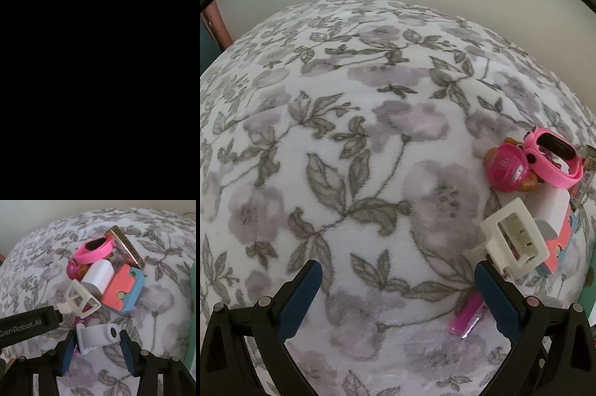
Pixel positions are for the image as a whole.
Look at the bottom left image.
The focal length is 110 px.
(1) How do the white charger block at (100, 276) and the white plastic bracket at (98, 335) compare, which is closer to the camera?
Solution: The white plastic bracket
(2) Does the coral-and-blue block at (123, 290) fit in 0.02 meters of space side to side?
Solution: No
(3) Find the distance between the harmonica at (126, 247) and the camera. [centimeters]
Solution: Approximately 13.2 centimeters
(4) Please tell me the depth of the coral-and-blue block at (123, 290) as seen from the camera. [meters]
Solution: Approximately 0.138 meters
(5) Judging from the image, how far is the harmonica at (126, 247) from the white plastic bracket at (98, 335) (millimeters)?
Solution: Approximately 120 millimeters
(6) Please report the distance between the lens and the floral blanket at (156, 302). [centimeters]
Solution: Approximately 13.6 centimeters
